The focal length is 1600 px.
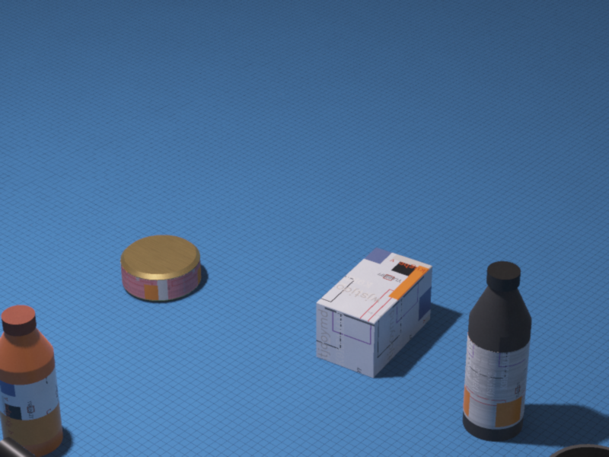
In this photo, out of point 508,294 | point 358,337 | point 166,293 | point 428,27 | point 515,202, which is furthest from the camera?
point 428,27

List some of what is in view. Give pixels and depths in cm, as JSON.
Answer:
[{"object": "box", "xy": [374, 311], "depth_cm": 155.2}]

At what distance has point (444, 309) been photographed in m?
1.672

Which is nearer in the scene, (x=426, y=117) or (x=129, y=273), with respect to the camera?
(x=129, y=273)

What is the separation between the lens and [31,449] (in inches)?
57.84

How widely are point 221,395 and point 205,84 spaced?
662 mm

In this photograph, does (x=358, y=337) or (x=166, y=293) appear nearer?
(x=358, y=337)

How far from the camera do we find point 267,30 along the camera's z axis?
2251 mm

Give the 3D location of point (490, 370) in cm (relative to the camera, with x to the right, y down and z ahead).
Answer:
(16.9, 12.9, 144.8)

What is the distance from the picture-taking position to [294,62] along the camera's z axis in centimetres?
216.3

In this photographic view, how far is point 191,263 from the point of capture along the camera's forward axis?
168.5cm

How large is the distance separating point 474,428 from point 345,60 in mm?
800

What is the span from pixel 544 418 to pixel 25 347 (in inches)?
19.40

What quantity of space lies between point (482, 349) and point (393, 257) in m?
0.219

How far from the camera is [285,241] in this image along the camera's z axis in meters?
1.786

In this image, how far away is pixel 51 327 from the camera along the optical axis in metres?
1.649

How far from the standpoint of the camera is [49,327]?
1.649 meters

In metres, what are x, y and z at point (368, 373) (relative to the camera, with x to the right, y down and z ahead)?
(0.063, 0.143, 1.574)
